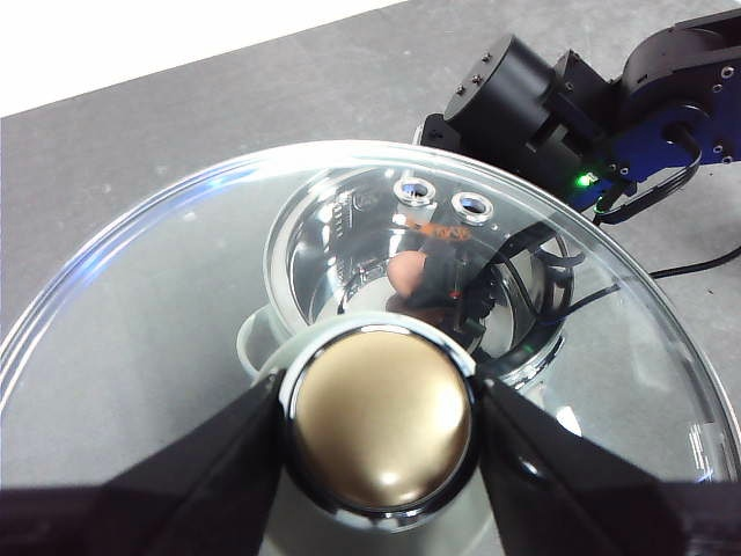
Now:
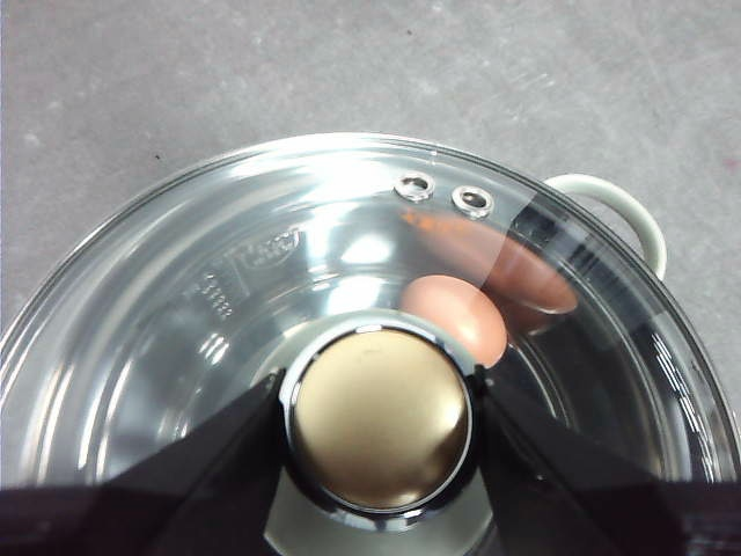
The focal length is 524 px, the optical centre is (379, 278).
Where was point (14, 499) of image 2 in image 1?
on the gripper
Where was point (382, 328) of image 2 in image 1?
moved
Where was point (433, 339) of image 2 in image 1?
moved
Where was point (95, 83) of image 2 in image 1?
[268, 139]
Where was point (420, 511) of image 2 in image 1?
moved
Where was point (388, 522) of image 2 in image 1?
moved
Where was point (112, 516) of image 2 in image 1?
on the gripper
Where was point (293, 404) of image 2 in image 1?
moved
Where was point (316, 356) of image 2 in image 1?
moved
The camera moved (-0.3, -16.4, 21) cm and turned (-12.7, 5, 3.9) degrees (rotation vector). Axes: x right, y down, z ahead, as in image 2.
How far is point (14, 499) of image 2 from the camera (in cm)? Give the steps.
In image 1: it moves with the camera, so can't triangulate
Estimated depth ≈ 5.6 cm
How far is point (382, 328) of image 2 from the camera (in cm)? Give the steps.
In image 1: it moved, so can't triangulate
Estimated depth ≈ 11.4 cm
